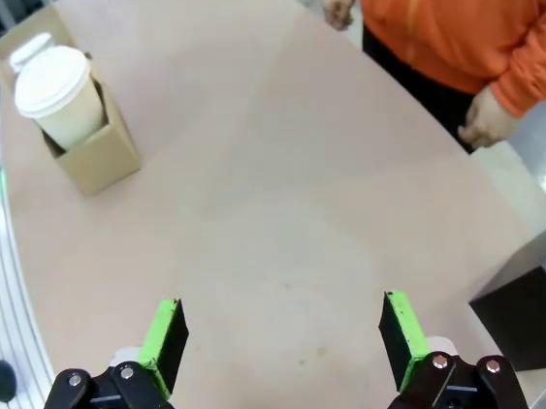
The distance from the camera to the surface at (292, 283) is 37.2 cm.
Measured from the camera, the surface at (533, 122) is 156.8 cm away.
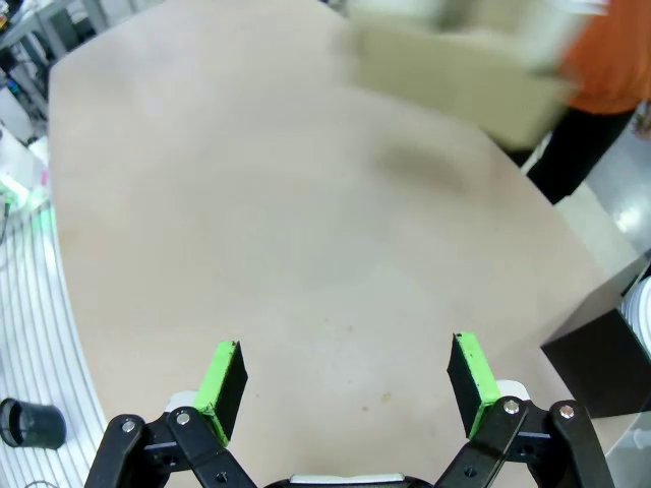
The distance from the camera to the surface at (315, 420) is 33.6 cm.
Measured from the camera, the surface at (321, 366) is 35.8 cm away.
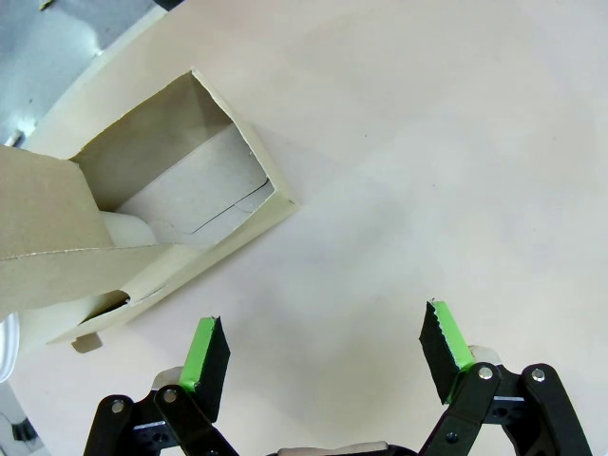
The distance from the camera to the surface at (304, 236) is 24.5 cm.
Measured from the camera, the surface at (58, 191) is 14.0 cm away.
